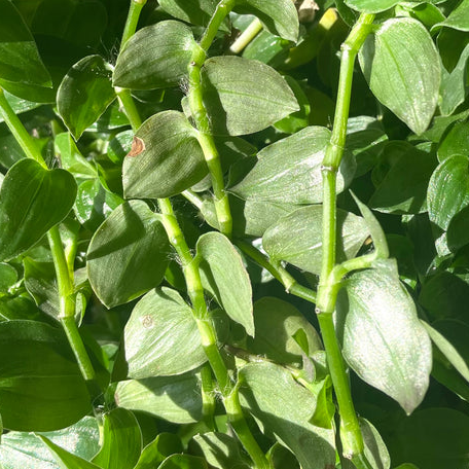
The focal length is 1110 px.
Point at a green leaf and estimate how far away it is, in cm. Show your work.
Location: (385, 334)
Edges: (362, 271), (411, 410)
Size in the image = sqrt((411 - 362)**2 + (410 - 271)**2) = 147 px
Physical size ~ 3.5 cm
Depth = focal length * physical size / size in the image = 1110 * 3.5 / 147 = 26.4 cm
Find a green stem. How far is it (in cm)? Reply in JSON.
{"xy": [197, 85], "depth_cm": 27.9}
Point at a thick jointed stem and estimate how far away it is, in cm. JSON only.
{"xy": [55, 244], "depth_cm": 29.6}
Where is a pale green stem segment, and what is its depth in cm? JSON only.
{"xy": [333, 274], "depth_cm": 26.6}
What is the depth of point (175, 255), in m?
0.29
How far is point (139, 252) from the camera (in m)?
0.28
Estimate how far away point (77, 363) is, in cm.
30.2
